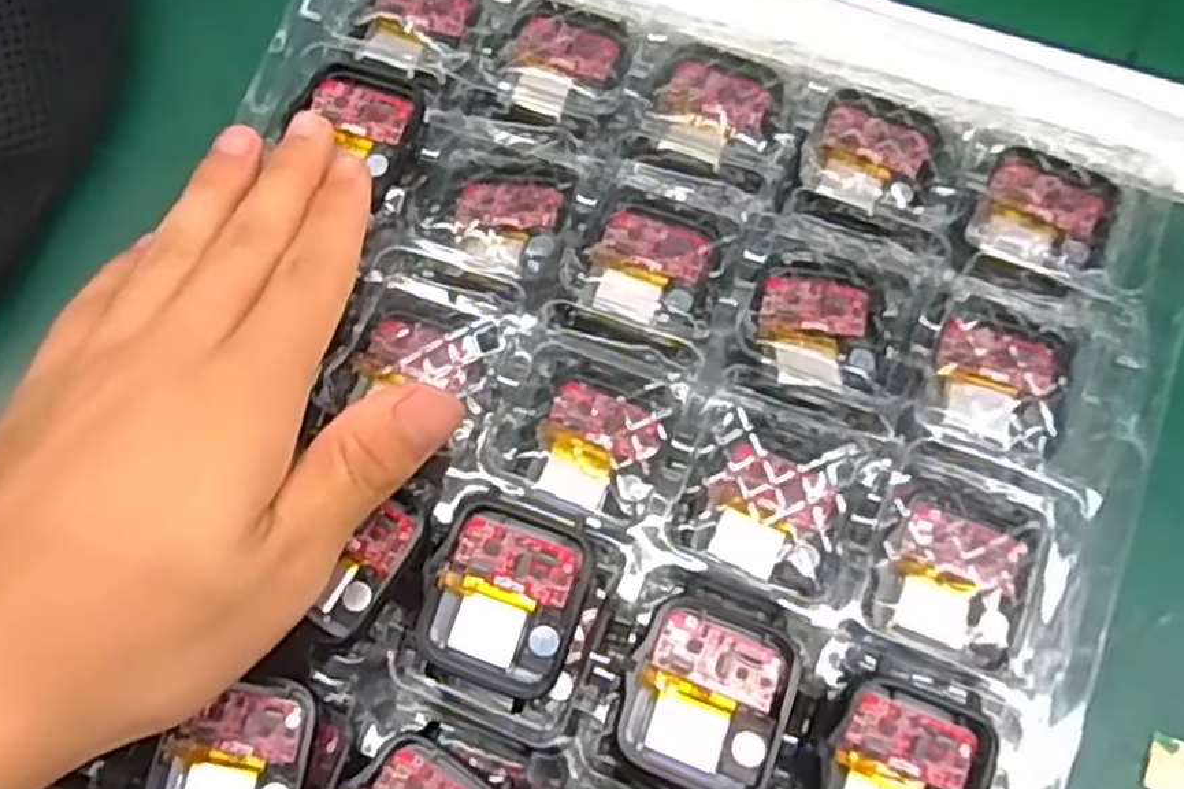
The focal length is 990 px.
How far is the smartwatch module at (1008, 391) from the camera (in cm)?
26.1
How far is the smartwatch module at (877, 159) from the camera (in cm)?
28.8
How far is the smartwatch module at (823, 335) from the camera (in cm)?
27.2
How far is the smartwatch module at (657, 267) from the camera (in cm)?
28.2
